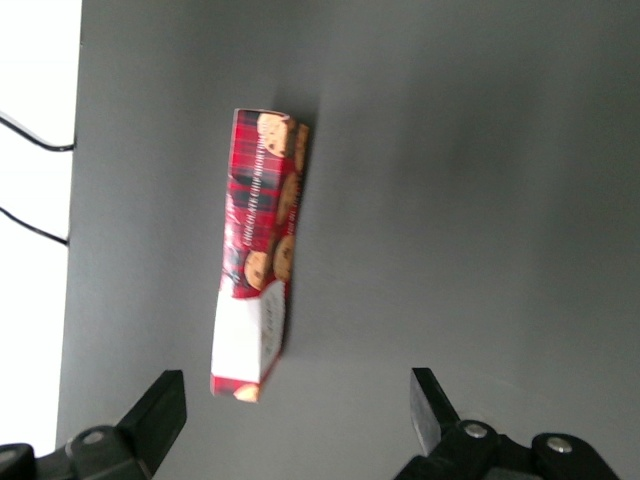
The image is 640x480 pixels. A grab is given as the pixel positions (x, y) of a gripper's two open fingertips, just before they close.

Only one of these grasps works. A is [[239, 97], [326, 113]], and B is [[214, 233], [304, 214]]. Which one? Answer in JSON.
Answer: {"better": "B", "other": "off_balance"}

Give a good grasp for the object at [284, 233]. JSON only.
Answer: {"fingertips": [[211, 248], [294, 263]]}

